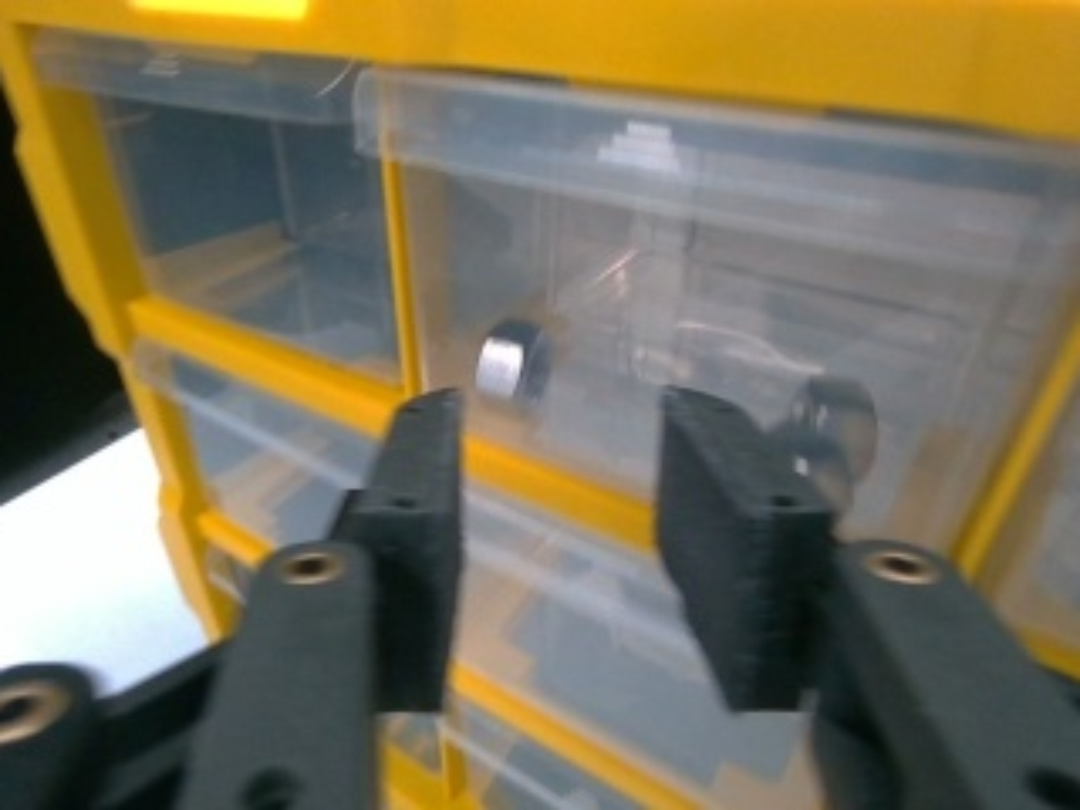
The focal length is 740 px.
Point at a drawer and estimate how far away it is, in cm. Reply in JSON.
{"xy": [815, 264], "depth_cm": 11.8}
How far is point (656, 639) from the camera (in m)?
0.167
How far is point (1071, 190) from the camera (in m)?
0.086
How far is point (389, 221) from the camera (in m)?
0.156
